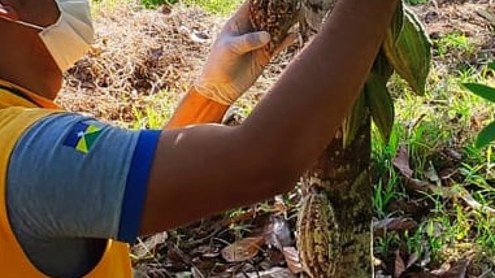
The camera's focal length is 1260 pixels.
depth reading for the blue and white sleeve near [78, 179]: 159 centimeters
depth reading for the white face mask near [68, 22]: 201 centimeters
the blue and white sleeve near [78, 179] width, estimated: 19 centimeters
